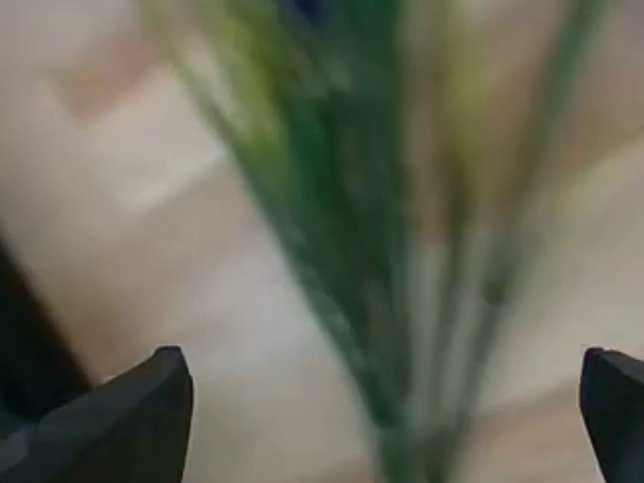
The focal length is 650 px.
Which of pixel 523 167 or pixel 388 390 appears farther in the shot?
pixel 388 390

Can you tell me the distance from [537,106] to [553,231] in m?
0.03

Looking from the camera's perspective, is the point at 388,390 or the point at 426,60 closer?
the point at 426,60

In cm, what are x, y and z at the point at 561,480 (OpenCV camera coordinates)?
(6.1, 6.0, 15.9)

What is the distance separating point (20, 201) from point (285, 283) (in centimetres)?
8.2

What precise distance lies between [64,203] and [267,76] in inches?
3.01

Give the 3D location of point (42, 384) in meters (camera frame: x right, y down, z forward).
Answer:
(-0.081, 0.042, 0.186)

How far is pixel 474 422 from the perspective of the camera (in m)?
0.16

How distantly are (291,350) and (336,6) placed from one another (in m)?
0.09

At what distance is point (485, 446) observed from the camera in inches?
6.42

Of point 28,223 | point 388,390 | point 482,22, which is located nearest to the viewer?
point 482,22

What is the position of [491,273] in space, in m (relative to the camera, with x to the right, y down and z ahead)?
(0.040, 0.008, 0.150)

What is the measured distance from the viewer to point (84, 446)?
0.07m

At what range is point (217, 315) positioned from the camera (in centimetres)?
17.7

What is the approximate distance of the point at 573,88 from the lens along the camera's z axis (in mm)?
135

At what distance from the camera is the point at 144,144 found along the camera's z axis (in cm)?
16.9

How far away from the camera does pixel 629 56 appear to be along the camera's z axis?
130 mm

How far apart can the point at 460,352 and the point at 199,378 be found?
7.5 centimetres

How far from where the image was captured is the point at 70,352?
19.5cm

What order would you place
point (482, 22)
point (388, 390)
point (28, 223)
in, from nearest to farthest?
point (482, 22), point (388, 390), point (28, 223)

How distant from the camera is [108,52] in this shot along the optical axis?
16.5 centimetres

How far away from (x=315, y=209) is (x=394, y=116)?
2.8 centimetres

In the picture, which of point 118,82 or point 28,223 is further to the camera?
point 28,223
